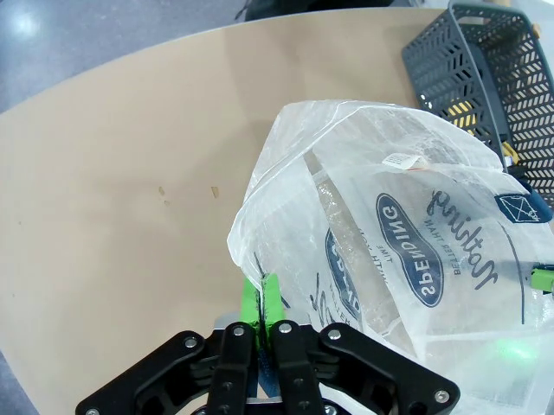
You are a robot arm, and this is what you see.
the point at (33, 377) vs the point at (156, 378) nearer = The point at (156, 378)
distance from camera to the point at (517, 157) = 435mm
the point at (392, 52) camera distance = 381mm
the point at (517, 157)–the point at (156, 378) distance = 600mm
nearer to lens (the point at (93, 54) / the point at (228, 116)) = The point at (228, 116)
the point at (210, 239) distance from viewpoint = 338mm
